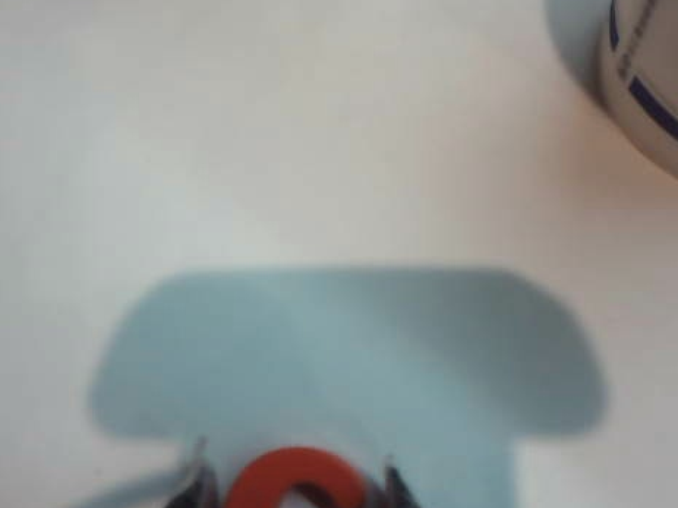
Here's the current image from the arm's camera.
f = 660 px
- Report the point-to-point distance between the surface at 620,210 and the surface at 217,379.
- 2.9 in
- How far back from the lens is the surface at 217,379?
- 4.4 in
- At what distance from the camera does the surface at 336,365 appear?
- 4.4 in
- Estimate depth: the surface at 620,210.
- 4.5 in
- I want to know how far the surface at 95,123 is from the camera.
- 5.0 in
- Kindly provide the distance between the surface at 599,179 and the surface at 453,284.
- 1.3 in
- How far is the surface at 599,179 from where the picture was taken?
- 4.6 in
